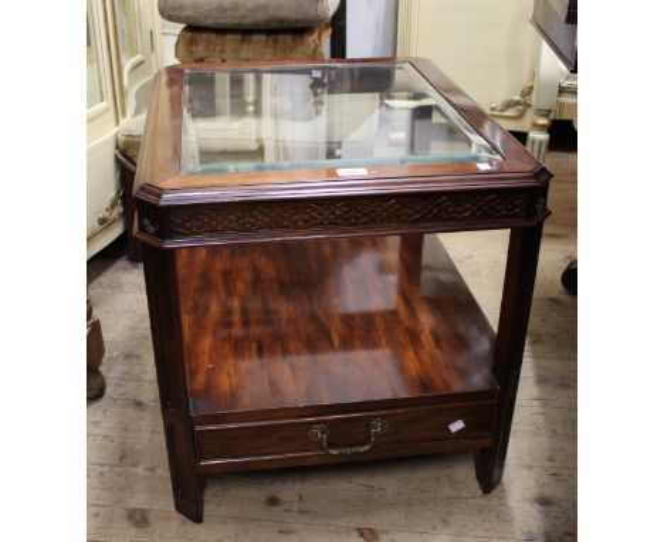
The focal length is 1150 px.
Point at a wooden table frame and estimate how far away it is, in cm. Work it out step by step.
Location: (322, 220)
Edges: (148, 271), (539, 224)
Apparent size = sqrt((539 - 148)^2 + (271 - 224)^2) = 394 px
Physical size: about 53.4 cm
Depth = focal length * physical size / apparent size = 1150 * 53.4 / 394 = 155.9 cm
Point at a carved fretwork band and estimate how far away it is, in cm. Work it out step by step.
Location: (355, 213)
Edges: (170, 222), (545, 205)
Apparent size = sqrt((545 - 170)^2 + (222 - 205)^2) = 375 px
Physical size: about 50.4 cm
Depth = focal length * physical size / apparent size = 1150 * 50.4 / 375 = 154.6 cm
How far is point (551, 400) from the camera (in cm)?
205.6
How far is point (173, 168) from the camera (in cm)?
156.6
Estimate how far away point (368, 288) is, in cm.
201.4
